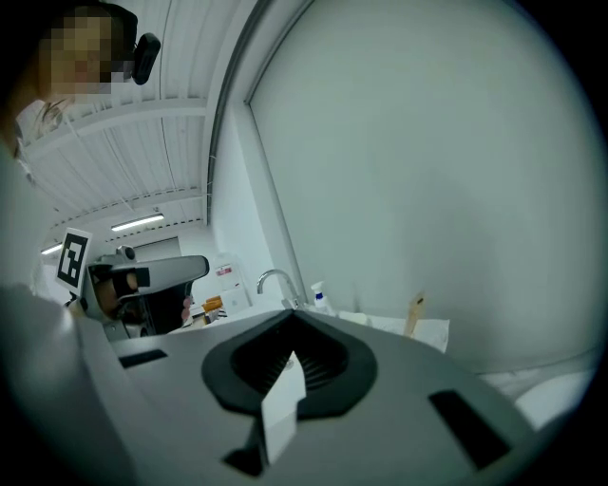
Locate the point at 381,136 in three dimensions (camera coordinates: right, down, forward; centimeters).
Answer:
(26.4, -35.0, 37.4)

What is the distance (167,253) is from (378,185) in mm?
5042

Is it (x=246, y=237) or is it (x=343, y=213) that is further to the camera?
(x=246, y=237)

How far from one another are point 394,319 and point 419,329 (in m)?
0.16

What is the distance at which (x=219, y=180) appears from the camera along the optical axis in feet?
5.54

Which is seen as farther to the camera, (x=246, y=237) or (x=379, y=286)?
(x=246, y=237)

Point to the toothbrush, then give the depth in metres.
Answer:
(414, 313), 0.157 metres

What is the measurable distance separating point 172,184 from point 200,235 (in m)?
2.23

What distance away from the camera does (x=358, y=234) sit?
1.763 feet

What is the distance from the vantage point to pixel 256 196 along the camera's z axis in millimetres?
885

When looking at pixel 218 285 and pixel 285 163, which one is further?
pixel 218 285

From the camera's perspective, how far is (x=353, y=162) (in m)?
0.48

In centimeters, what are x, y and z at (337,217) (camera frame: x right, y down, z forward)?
(15.6, -10.4, 59.9)

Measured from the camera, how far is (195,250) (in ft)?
12.27

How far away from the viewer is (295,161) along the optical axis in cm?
72.9

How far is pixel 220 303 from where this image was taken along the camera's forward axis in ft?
6.45

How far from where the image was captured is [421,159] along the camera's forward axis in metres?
0.31

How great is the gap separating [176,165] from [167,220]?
2299 mm
